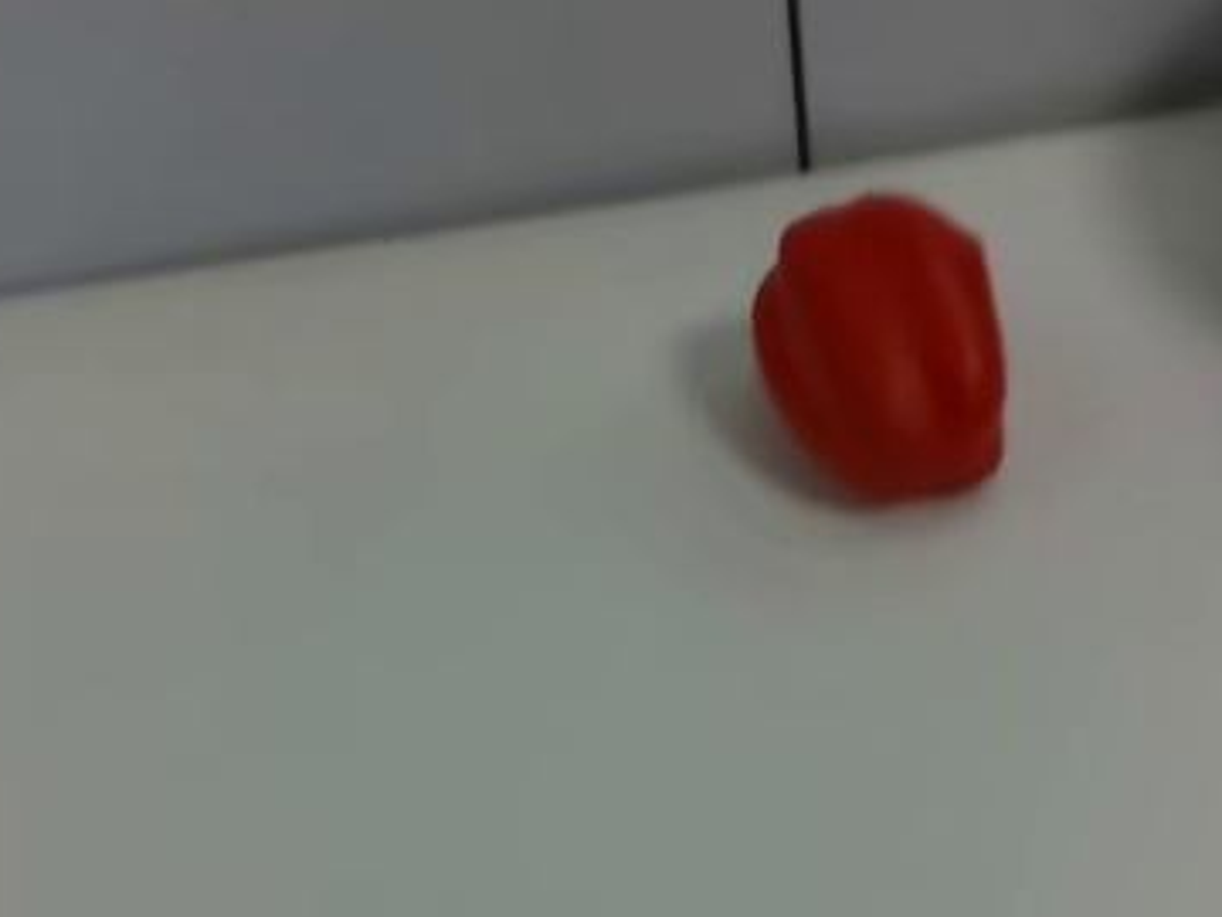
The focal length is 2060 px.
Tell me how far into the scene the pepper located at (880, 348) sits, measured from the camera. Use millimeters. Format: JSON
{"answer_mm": 536}
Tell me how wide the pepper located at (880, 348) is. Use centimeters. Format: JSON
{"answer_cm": 6.4}
